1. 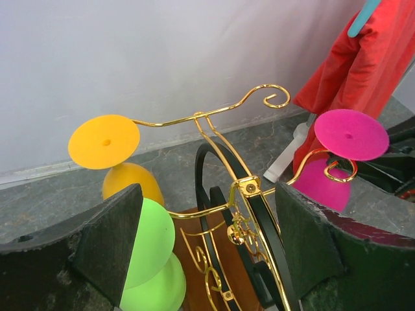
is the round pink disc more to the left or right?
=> right
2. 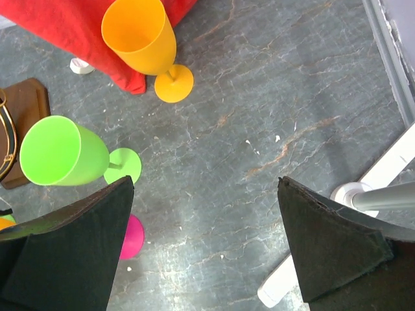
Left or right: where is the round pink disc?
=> left
